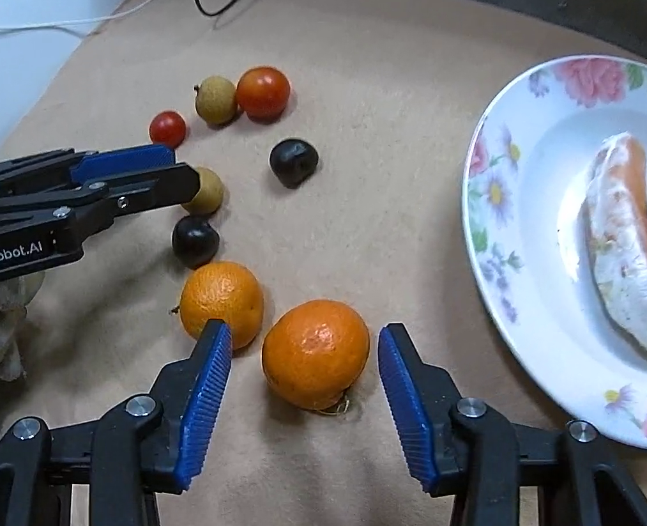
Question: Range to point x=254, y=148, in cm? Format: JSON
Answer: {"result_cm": 21.3}

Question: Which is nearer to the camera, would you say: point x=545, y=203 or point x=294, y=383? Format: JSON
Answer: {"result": "point x=294, y=383"}

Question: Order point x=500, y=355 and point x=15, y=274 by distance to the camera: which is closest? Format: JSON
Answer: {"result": "point x=15, y=274"}

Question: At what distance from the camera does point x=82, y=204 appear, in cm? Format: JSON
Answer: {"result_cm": 12.9}

